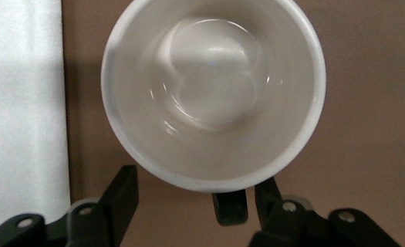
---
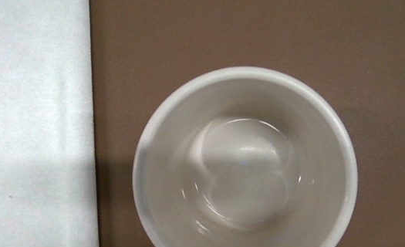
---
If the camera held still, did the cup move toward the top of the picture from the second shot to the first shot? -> yes
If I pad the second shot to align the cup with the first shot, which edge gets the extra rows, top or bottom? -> bottom
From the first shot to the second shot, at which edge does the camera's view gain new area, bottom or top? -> top
